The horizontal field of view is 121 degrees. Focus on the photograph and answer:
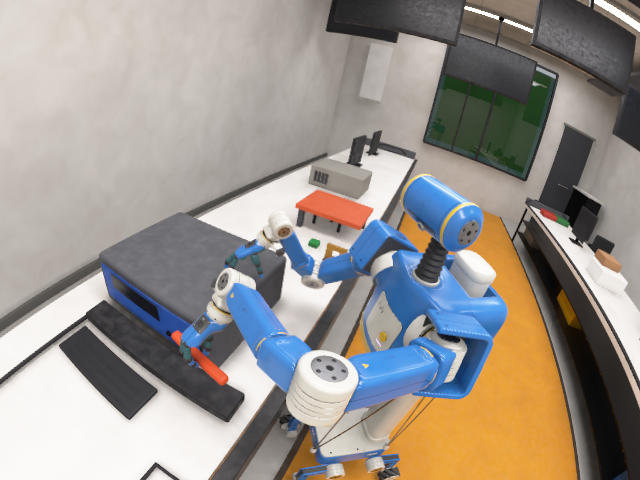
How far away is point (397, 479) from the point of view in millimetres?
1280

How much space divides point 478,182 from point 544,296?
11.287ft

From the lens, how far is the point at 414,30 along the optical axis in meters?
2.642

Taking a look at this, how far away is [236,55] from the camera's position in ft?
9.766

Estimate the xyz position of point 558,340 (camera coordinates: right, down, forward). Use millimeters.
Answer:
(2703, 1139, 2541)

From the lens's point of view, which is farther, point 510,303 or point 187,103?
point 510,303

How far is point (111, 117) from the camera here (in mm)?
1906

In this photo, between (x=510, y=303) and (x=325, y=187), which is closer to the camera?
(x=325, y=187)

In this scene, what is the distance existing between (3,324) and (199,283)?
209.2 cm

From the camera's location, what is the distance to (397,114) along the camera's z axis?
6.157 meters

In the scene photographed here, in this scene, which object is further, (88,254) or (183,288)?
(88,254)

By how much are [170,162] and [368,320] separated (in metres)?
2.723

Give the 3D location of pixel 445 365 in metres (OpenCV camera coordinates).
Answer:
(0.246, 0.246, 0.523)

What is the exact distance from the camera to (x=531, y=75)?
3.742 metres

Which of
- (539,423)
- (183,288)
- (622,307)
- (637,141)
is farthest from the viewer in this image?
(637,141)

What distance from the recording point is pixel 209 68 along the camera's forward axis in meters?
2.701

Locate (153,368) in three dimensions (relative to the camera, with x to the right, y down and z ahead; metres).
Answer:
(-0.548, 0.423, 0.828)

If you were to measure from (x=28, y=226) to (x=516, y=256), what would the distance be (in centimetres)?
608.6

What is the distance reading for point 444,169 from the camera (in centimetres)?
624.6

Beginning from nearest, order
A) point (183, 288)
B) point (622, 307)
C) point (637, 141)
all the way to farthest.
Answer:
point (183, 288), point (622, 307), point (637, 141)

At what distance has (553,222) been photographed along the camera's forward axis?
3.942 m

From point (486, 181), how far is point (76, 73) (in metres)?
7.098

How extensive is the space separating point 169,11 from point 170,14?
0.032 meters
